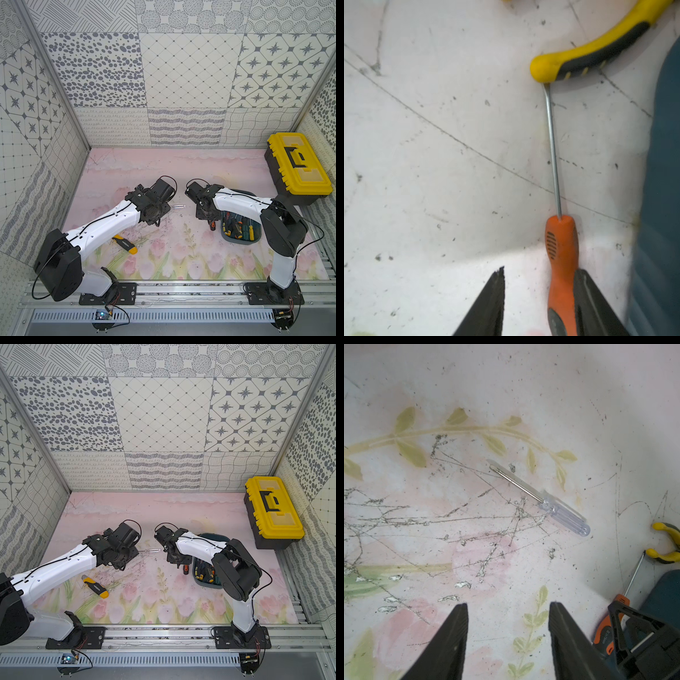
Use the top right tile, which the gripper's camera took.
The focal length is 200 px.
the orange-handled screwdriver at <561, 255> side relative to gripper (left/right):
right
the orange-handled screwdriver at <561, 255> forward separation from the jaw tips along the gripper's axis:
1.7cm
